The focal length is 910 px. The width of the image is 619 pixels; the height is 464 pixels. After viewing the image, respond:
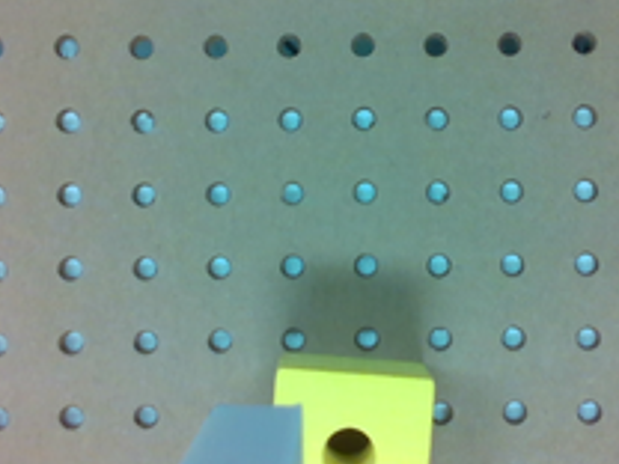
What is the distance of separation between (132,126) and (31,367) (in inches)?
3.48

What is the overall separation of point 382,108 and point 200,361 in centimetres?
10.6

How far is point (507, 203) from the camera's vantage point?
0.31 metres

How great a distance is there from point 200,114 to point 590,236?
139mm

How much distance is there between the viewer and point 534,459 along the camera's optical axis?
31.0 cm

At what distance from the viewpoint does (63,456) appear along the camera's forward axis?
1.042ft

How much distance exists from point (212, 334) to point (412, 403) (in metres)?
0.07

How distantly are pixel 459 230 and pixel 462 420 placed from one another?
6.4 cm

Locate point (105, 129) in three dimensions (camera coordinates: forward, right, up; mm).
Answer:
(313, -69, 35)

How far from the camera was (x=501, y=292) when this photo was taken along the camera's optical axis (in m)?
0.31

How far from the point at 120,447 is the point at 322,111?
0.13m

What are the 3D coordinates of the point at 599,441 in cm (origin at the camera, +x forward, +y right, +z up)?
(30.9, 9.8, -7.1)

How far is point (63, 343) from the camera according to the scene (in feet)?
1.04

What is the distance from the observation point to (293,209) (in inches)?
12.23

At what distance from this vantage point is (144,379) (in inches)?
12.42

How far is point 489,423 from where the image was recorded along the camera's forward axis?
31.0cm

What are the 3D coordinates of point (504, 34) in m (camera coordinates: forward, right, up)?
(0.306, 0.066, 0.067)

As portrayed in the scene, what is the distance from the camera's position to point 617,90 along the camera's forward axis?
1.000ft
